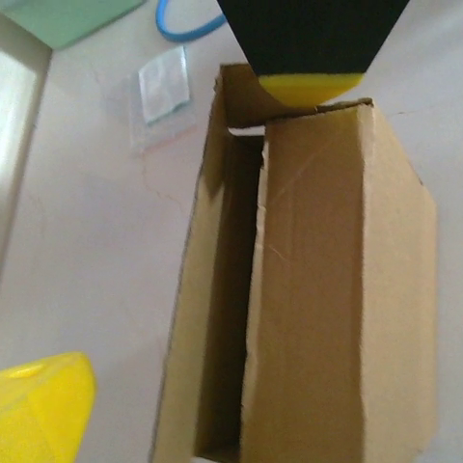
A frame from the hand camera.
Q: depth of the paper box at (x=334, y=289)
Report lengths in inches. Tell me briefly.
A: The camera is 5.4 inches from the paper box at (x=334, y=289).
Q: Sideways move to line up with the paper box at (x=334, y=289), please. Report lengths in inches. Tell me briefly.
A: 0.7 inches right, more or less.
